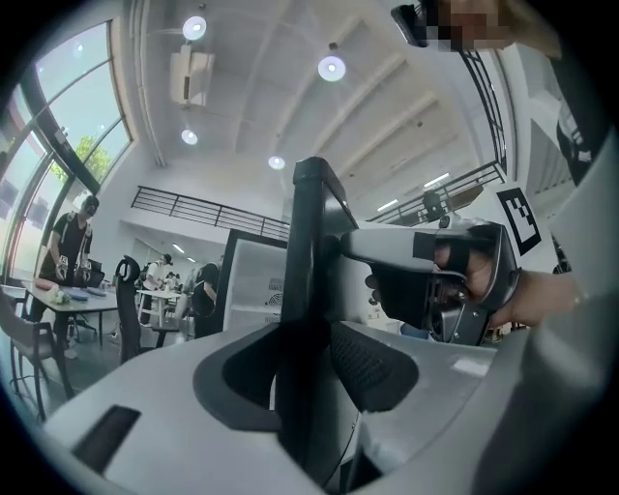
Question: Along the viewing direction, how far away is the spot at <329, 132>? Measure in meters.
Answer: Around 4.35 m.

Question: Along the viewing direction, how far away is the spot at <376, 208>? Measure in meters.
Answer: Around 7.61 m.

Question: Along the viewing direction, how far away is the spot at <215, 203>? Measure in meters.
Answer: Around 4.32 m.

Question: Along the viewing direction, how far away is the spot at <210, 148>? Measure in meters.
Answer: Around 4.50 m.

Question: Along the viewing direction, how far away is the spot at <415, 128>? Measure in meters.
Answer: Around 3.51 m.

